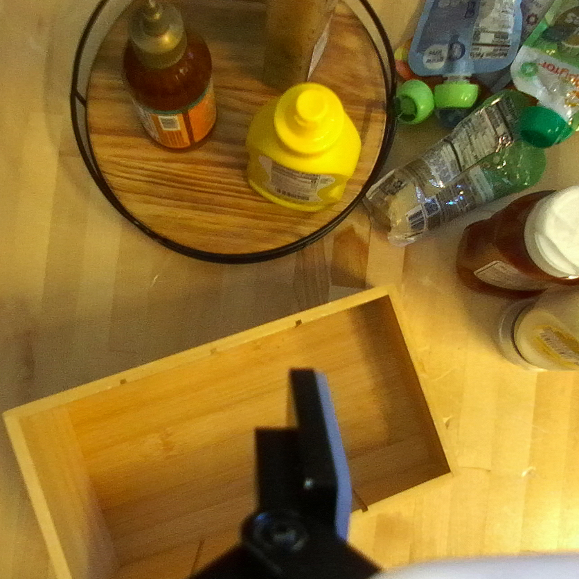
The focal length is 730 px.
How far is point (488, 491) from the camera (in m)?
0.57
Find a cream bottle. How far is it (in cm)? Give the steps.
Location: (576, 332)
Edge pixels: (575, 290), (575, 370)
Size in the image = 370 - 290 = 80 px
Real size ≈ 5.3 cm
Distance = focal length × real size / size in the image = 730 × 5.3 / 80 = 48.4 cm
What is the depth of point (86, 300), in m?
0.58
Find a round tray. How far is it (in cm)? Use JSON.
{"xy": [221, 214], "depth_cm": 55.2}
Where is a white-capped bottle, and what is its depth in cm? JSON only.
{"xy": [576, 230], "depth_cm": 42.2}
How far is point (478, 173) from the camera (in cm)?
54.9
